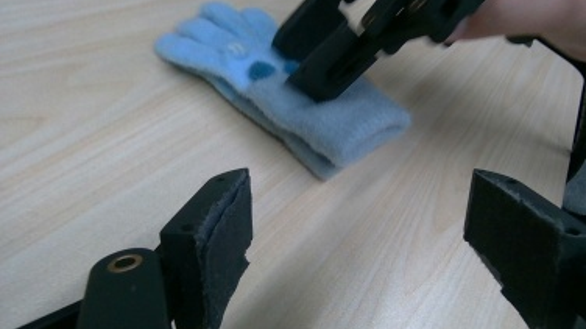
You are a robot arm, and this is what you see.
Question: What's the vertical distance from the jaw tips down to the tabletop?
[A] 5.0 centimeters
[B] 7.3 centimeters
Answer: [A] 5.0 centimeters

